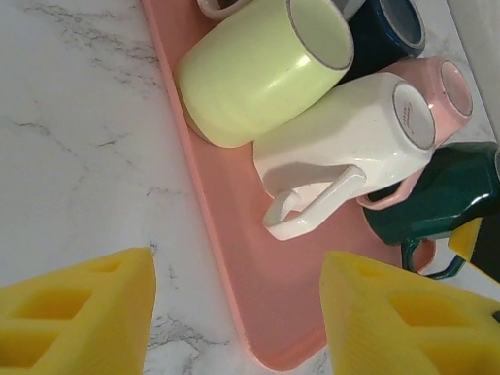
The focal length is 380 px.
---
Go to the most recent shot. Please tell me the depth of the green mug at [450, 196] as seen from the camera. About 302mm.
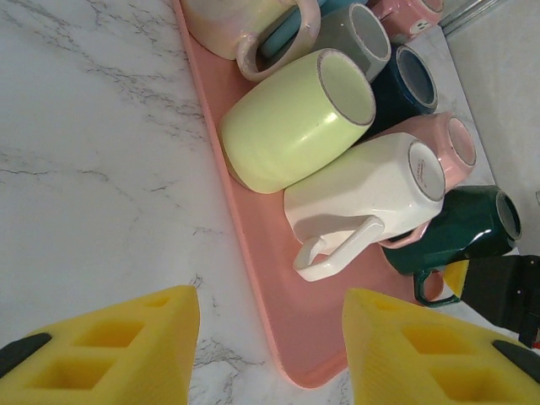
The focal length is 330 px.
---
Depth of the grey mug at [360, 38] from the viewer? About 246mm.
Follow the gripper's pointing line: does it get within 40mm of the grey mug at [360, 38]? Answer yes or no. No.
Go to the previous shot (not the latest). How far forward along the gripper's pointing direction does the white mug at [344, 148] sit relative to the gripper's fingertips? About 134mm.
